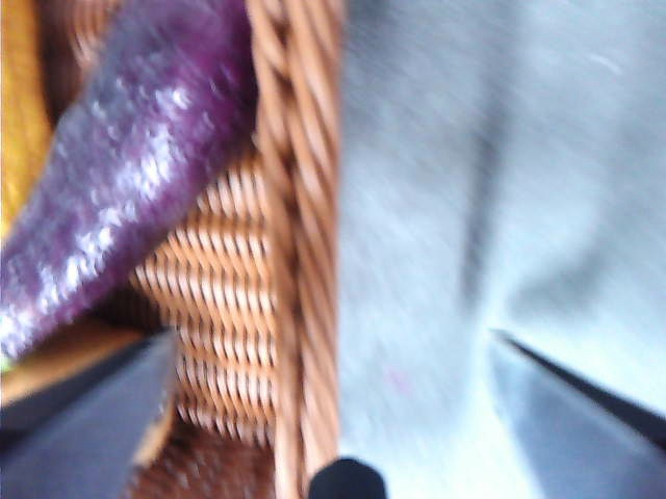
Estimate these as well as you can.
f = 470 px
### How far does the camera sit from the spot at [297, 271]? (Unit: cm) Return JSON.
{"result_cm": 12.2}

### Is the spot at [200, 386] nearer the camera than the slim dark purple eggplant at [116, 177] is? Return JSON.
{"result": false}

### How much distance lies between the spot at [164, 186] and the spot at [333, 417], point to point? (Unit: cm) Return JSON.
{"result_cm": 7.7}

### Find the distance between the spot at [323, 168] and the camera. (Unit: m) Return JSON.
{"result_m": 0.114}

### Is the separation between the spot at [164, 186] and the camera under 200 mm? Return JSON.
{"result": true}

